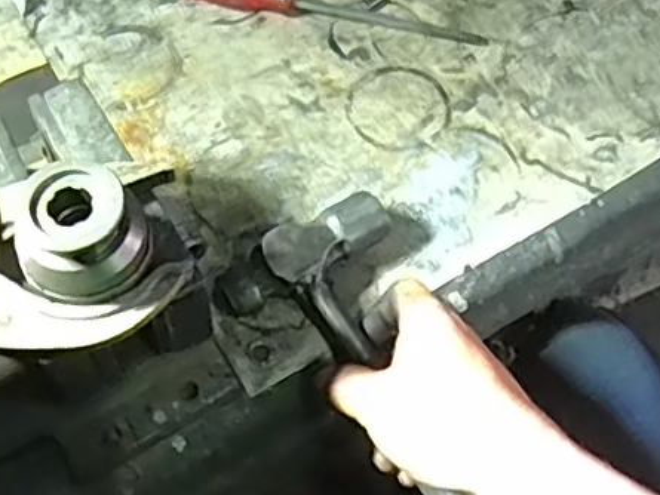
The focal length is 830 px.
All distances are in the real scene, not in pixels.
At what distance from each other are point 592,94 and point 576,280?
128 mm

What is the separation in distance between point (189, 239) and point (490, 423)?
191 mm

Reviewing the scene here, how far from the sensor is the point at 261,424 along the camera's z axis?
1.536ft

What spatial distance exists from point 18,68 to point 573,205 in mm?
378

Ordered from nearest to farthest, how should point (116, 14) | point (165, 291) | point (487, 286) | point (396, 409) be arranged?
point (165, 291) → point (396, 409) → point (487, 286) → point (116, 14)

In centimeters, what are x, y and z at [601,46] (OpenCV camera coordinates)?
(18.9, -14.2, 60.1)

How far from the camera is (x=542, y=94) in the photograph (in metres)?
0.578

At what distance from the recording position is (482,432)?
0.400 m

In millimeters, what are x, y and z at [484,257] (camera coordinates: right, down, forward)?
(92, 5, 515)

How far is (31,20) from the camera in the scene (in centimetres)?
56.5

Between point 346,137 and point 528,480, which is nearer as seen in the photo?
point 528,480

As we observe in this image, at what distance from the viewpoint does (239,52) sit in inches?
22.65

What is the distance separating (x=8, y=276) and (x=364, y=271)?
0.216 m

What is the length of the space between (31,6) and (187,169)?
0.590ft

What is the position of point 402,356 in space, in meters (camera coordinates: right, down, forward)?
(0.036, 0.055, 0.431)

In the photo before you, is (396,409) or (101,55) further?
(101,55)

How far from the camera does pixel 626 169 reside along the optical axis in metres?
0.558

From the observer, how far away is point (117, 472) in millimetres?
435

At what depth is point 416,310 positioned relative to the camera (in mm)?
447

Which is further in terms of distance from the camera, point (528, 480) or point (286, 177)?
point (286, 177)

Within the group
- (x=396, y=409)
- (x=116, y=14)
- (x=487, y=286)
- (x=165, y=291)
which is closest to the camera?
(x=165, y=291)

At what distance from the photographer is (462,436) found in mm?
403

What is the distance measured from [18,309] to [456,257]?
26.4 centimetres
